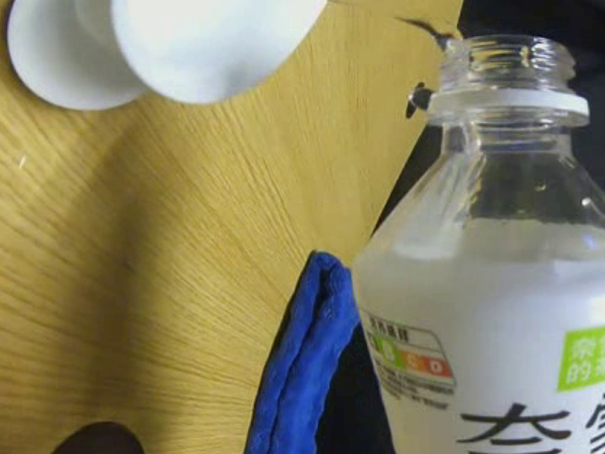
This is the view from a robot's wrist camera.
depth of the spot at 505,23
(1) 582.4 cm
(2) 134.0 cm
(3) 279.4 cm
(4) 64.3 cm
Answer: (4) 64.3 cm
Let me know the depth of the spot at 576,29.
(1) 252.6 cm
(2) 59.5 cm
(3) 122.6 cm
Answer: (2) 59.5 cm
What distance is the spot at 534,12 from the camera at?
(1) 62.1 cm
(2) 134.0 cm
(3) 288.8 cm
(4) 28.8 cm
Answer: (1) 62.1 cm
